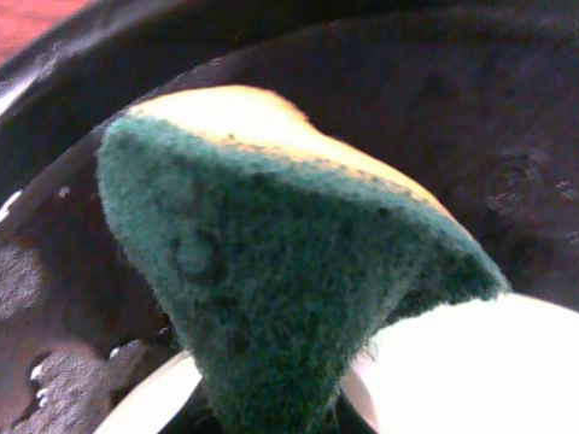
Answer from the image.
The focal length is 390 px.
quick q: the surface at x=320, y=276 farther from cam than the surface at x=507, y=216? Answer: no
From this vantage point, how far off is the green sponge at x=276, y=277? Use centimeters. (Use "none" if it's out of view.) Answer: 6.3
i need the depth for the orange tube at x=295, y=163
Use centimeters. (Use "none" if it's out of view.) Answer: none
